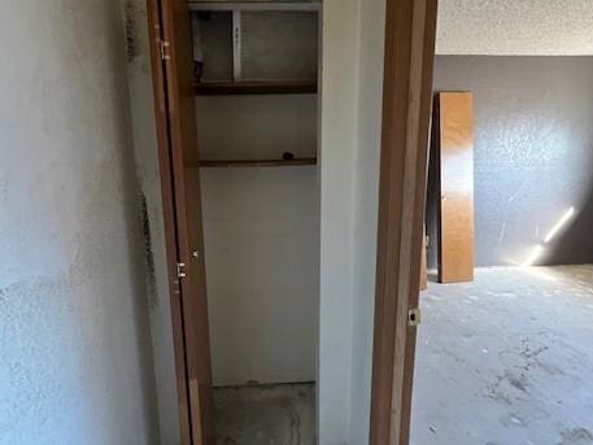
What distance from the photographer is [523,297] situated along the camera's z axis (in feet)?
12.7

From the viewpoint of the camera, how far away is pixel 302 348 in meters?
2.41

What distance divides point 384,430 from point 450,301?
2646 millimetres

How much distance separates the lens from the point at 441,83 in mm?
4117

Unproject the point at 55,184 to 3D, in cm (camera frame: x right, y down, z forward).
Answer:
(-62, -10, 94)

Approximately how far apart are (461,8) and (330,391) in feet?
8.48

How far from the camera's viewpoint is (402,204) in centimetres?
121

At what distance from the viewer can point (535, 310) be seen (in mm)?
3630

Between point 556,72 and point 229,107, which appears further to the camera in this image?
point 556,72

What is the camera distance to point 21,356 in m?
0.79

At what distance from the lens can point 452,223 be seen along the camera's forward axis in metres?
4.20

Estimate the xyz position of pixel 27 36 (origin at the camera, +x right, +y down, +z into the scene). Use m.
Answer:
(-0.62, -0.43, 0.82)

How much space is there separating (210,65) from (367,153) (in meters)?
1.07

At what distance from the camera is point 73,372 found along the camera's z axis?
102cm

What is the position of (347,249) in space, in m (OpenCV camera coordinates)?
(0.22, 0.12, 1.73)

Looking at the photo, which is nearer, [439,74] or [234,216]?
[234,216]

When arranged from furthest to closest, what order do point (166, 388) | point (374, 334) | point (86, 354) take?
point (166, 388) → point (374, 334) → point (86, 354)

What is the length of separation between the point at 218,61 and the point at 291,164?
0.69 metres

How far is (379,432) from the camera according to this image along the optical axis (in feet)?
4.68

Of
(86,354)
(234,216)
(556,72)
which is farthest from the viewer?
(556,72)

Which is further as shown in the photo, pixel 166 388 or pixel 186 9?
pixel 166 388

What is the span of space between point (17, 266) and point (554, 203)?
5268 millimetres

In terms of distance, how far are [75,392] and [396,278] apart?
100cm
